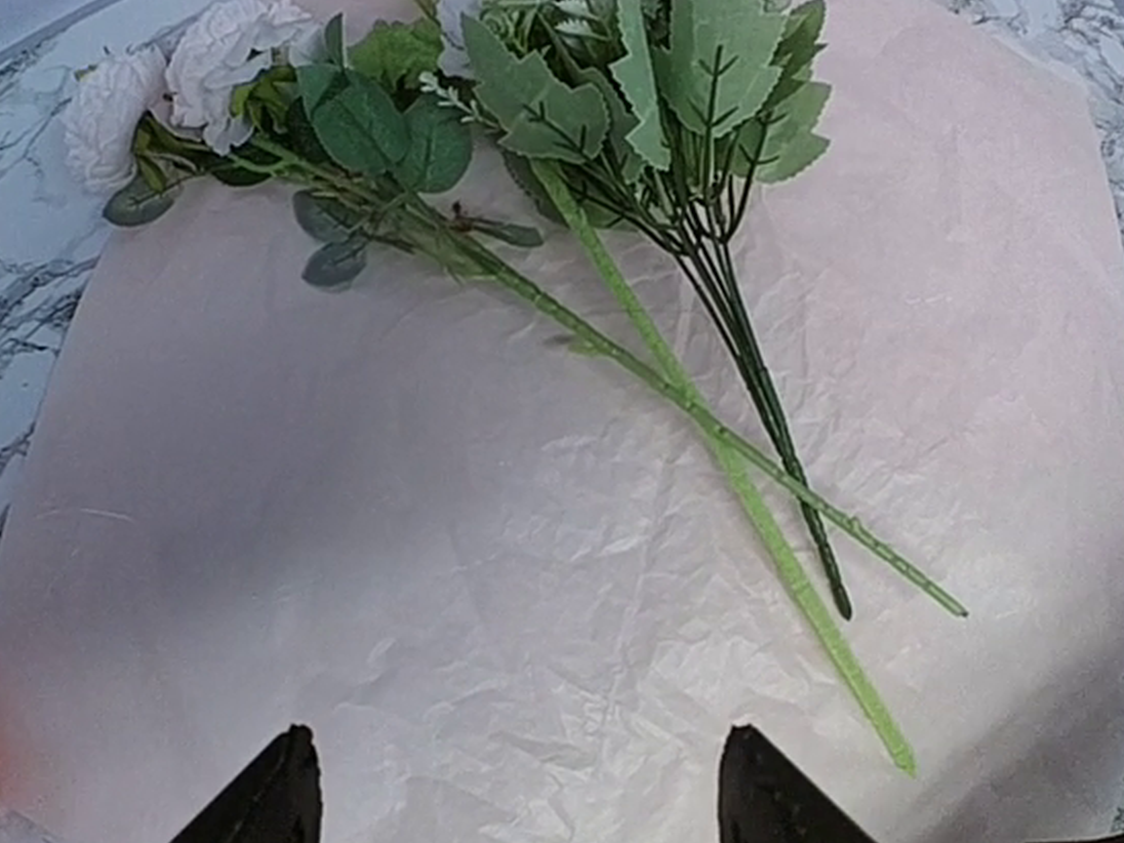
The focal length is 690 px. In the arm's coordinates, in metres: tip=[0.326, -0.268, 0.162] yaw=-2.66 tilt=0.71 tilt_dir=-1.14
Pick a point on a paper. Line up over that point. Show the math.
Paper: pixel (368, 515)
Where the gripper would land: (505, 670)
Offset right in the image: about -0.051 m
Offset up in the image: about 0.057 m
Image right, in the arm's axes = (cos(yaw), sin(yaw)) = (cos(-2.66), sin(-2.66)) = (-0.886, -0.463)
Image up, in the arm's axes = (-sin(yaw), cos(yaw)) = (0.463, -0.886)
Move = offset right * image right + offset up * image up = -0.051 * (-0.886, -0.463) + 0.057 * (0.463, -0.886) = (0.072, -0.027) m
Target = tip + move = (0.326, -0.268) + (0.072, -0.027) = (0.398, -0.295) m
Distance to move = sqrt(0.072^2 + (-0.027)^2) = 0.077 m
Already lined up (within 0.02 m)? 0.077 >= 0.02, so no
